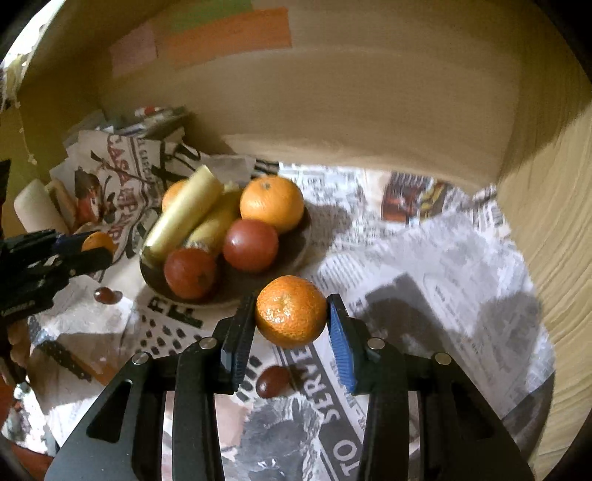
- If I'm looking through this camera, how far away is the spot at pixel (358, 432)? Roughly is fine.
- about 11 centimetres
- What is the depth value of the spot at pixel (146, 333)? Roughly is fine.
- about 17 centimetres
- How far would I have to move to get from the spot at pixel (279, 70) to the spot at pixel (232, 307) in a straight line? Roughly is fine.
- about 29 centimetres
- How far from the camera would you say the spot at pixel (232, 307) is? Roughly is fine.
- about 19 centimetres
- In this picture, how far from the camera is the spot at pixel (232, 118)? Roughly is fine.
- about 31 centimetres
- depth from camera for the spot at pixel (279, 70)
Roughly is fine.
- about 24 centimetres
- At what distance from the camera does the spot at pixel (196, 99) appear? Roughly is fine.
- about 30 centimetres
